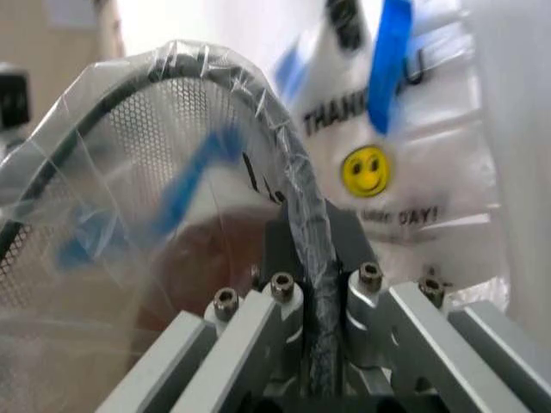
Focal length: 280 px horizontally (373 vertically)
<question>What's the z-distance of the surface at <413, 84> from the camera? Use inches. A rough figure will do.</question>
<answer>14 inches</answer>
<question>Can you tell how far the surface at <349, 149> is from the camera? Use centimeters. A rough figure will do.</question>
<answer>46 centimeters</answer>
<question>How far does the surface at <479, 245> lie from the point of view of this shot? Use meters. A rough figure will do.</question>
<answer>0.33 meters</answer>
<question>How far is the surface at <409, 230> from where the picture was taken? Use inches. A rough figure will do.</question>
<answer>15 inches</answer>
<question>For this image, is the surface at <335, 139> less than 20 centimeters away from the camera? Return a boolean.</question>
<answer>false</answer>
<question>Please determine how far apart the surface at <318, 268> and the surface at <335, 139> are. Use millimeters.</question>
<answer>409 millimeters</answer>
